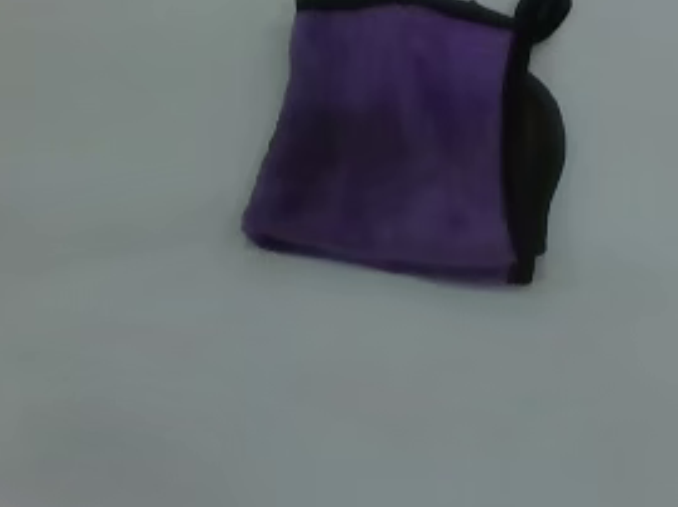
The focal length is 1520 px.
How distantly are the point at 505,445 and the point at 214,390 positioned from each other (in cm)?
10.2

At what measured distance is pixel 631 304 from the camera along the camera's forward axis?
0.55 m

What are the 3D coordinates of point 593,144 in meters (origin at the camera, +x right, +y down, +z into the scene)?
(0.097, -0.042, 0.585)

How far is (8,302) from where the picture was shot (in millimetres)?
550

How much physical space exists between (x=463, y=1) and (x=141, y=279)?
0.579 ft

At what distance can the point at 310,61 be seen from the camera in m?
0.60

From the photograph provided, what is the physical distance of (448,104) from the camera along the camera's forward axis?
0.59m

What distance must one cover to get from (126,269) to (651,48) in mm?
226

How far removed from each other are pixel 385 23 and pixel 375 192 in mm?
80

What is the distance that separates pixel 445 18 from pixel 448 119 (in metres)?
0.05

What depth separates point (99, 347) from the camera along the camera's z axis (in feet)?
1.77

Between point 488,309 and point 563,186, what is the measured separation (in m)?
0.06

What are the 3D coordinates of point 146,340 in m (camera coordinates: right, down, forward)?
(-0.068, 0.031, 0.541)

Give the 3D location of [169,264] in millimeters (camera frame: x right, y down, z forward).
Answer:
(-62, 4, 558)

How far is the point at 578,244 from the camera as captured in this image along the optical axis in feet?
1.84

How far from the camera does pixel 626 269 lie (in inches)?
21.81

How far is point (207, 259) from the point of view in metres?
0.56

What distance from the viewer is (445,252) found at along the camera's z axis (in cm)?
55.3
